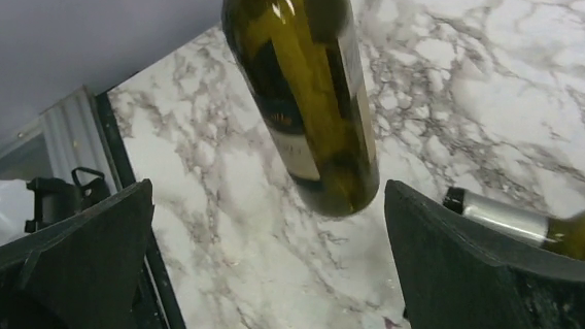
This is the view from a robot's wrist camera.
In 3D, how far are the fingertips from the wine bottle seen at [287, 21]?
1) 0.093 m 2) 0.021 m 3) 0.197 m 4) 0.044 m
1)
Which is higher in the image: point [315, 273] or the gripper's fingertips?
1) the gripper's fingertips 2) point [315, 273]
1)
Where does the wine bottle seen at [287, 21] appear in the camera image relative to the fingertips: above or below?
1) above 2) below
1)
